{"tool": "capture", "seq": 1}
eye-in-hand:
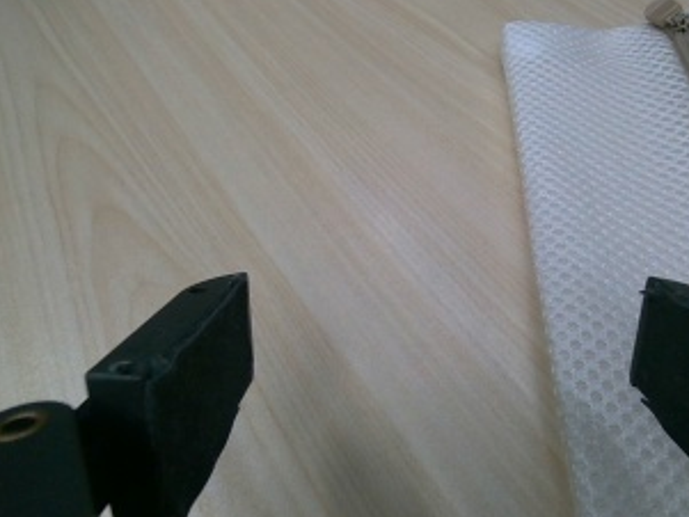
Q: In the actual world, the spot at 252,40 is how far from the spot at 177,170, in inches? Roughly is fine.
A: 3
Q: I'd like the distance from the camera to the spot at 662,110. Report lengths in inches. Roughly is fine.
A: 6
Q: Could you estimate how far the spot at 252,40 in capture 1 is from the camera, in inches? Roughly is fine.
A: 9
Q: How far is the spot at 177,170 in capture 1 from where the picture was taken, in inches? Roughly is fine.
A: 7
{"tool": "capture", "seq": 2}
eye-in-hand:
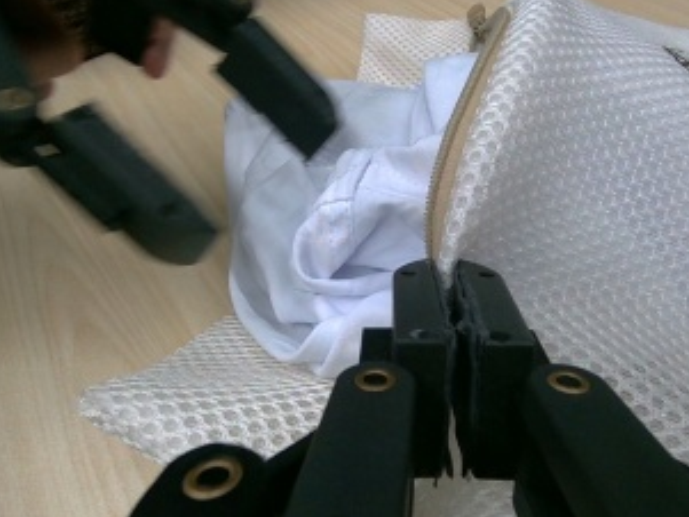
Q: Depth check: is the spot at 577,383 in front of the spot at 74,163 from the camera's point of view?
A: Yes.
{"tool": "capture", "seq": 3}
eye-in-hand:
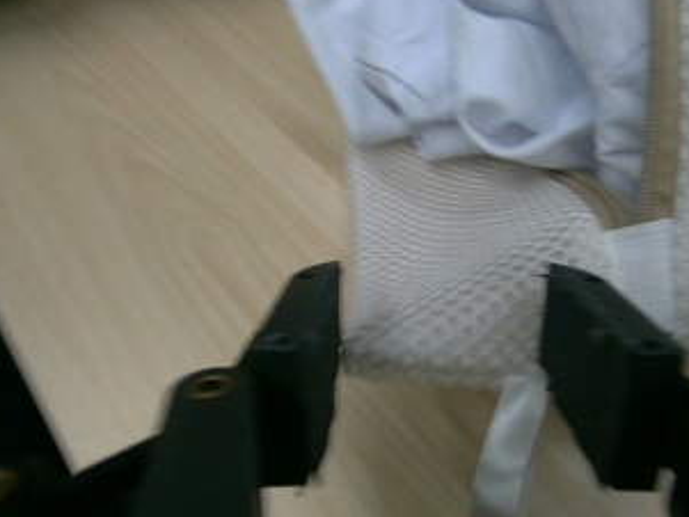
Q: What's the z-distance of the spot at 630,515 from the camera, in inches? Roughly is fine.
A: 5
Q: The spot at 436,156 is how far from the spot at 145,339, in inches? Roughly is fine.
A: 5
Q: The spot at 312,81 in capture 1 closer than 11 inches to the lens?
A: Yes.
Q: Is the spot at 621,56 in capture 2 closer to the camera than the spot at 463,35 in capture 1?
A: Yes.
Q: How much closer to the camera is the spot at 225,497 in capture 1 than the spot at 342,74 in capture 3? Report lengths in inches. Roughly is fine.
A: 3
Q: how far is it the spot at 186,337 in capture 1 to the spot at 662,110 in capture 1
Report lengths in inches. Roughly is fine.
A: 7
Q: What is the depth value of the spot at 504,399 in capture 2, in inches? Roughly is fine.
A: 3
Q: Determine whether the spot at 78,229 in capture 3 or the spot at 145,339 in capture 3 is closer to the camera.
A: spot at 145,339 in capture 3
